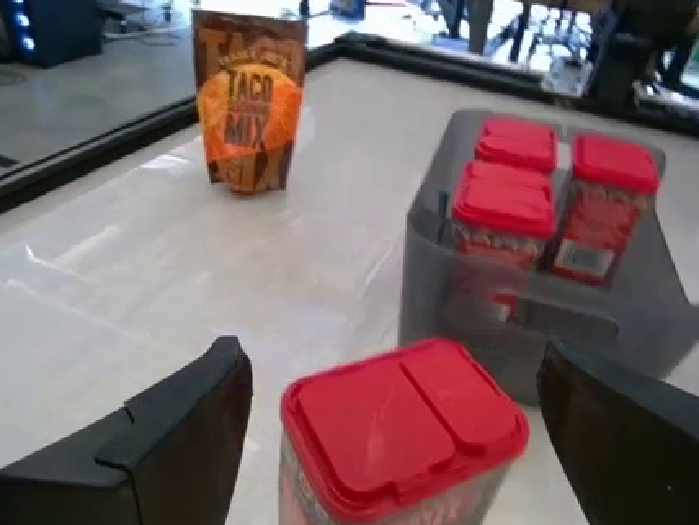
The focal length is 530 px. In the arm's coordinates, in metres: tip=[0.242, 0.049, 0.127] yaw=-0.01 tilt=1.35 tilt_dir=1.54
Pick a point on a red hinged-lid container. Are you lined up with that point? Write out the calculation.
Red hinged-lid container: at (407, 448)
Spot straight below the gripper: (366, 499)
Error right in the image ≈ 0.011 m
Error up in the image ≈ 0.014 m
Image right, in the arm's axes = (cos(yaw), sin(yaw)) = (cos(-0.01), sin(-0.01)) = (1.000, -0.010)
Image up, in the arm's axes = (-sin(yaw), cos(yaw)) = (0.010, 1.000)
Move = error right × image right + error up × image up = 0.011 × (1.000, -0.010) + 0.014 × (0.010, 1.000) = (0.011, 0.014) m
Goal = tip + move = (0.242, 0.049) + (0.011, 0.014) = (0.253, 0.063) m
Length of the move = √(0.011² + 0.014²) = 0.018 m
Lined up (within 0.02 m)? 0.018 < 0.02, so yes
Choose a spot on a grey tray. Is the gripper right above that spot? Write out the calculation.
Grey tray: at (534, 308)
Spot straight below the gripper: (366, 499)
Error right in the image ≈ 0.082 m
Error up in the image ≈ 0.112 m
Image right, in the arm's axes = (cos(yaw), sin(yaw)) = (cos(-0.01), sin(-0.01)) = (1.000, -0.010)
Image up, in the arm's axes = (-sin(yaw), cos(yaw)) = (0.010, 1.000)
Move = error right × image right + error up × image up = 0.082 × (1.000, -0.010) + 0.112 × (0.010, 1.000) = (0.083, 0.111) m
Goal = tip + move = (0.242, 0.049) + (0.083, 0.111) = (0.325, 0.160) m
Length of the move = √(0.083² + 0.111²) = 0.139 m
Lined up (within 0.02 m)? 0.139 ≥ 0.02, so no
